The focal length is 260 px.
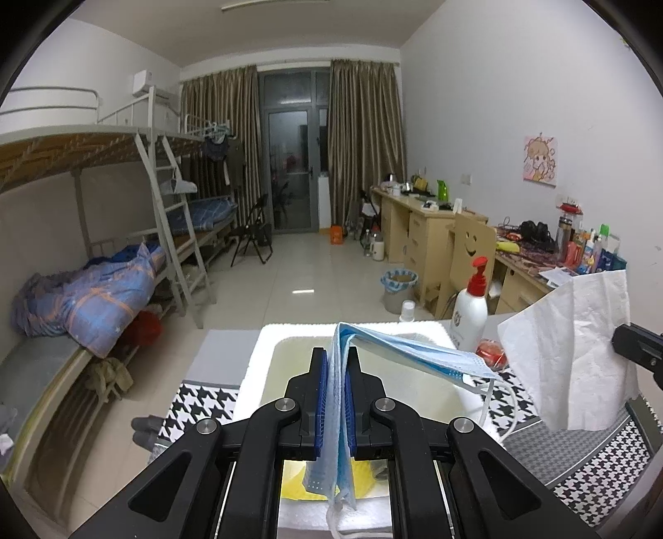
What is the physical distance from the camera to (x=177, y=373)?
4.253 ft

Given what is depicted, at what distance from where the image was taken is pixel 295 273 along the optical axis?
257.8 cm

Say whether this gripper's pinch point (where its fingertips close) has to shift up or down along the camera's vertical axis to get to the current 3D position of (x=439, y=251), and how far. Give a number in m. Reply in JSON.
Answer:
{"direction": "up", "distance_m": 0.305}

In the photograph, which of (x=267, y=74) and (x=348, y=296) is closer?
(x=348, y=296)

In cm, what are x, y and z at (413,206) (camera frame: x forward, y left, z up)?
(191.1, -63.9, 66.3)

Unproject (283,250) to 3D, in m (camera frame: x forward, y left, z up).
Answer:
(3.230, 0.652, 0.497)

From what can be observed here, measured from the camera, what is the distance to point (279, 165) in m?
3.45

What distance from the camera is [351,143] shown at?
126.22 inches

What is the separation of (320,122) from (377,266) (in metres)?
2.37

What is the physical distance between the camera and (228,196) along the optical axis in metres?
3.25

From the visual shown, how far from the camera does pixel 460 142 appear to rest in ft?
6.17

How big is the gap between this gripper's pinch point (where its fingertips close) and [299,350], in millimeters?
107

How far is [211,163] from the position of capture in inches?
122.66

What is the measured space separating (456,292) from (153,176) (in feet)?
6.64

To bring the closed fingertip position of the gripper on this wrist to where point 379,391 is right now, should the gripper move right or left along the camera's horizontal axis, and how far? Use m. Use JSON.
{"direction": "right", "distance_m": 0.018}

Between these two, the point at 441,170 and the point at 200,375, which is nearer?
the point at 200,375

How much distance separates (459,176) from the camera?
2.03m

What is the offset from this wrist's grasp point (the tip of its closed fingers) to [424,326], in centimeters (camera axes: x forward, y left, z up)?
(10.3, -8.8, -0.1)

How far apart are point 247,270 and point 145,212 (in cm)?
156.1

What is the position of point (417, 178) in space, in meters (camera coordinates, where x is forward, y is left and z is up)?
(2.740, -0.996, 1.318)

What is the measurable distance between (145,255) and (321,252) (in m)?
2.15

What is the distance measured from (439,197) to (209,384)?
8.643 ft

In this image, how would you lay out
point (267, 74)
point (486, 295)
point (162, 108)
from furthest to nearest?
1. point (267, 74)
2. point (162, 108)
3. point (486, 295)

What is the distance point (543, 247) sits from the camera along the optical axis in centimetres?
100.1

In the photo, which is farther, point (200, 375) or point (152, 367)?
point (152, 367)

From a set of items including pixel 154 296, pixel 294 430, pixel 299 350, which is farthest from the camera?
pixel 154 296

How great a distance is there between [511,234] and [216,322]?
2088 millimetres
